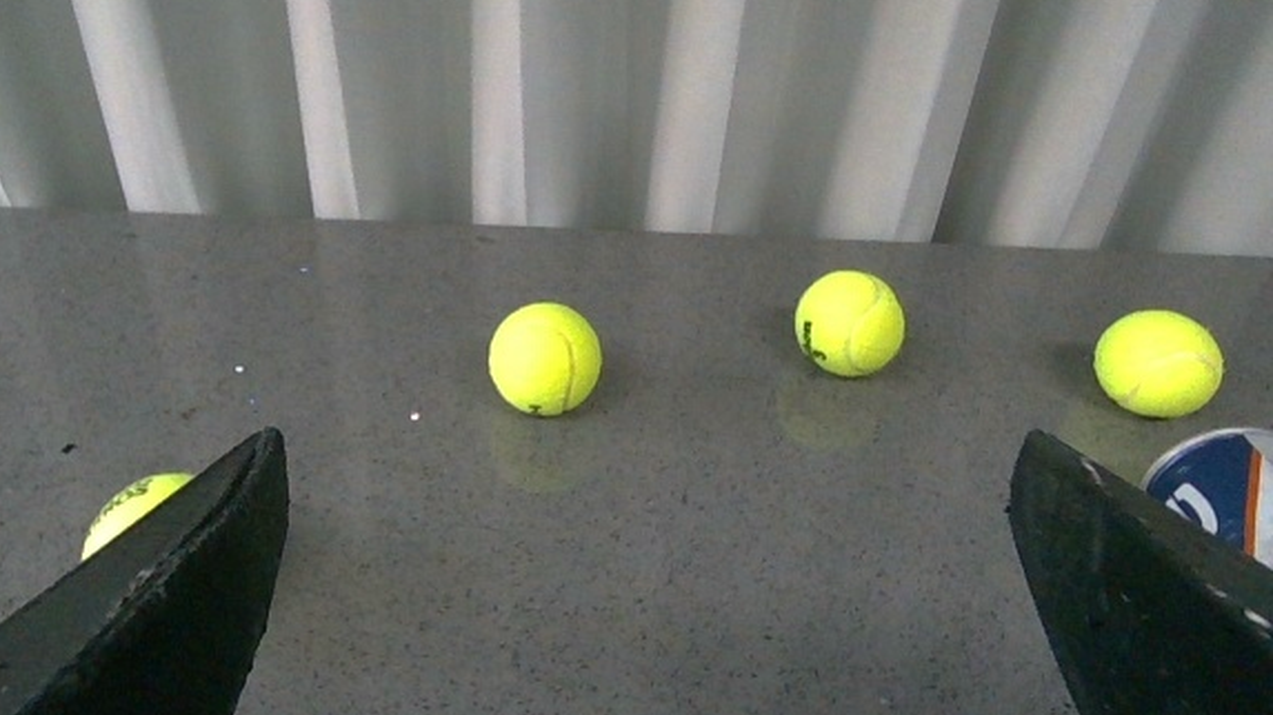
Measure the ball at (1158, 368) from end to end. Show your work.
Physical span ≈ 6.6 cm
Opposite edges: (1158, 309), (1158, 416)
Span in the image = 416 - 309 = 107 px
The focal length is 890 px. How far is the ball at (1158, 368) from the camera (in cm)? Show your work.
Distance from the camera = focal length * physical span / span in the image = 890 * 6.6 / 107 = 54.9 cm
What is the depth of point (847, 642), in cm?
40.7
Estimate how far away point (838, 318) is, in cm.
55.6
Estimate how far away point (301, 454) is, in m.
0.499
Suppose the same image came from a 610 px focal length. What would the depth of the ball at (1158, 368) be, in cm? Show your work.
Distance from the camera = focal length * physical span / span in the image = 610 * 6.6 / 107 = 37.6 cm
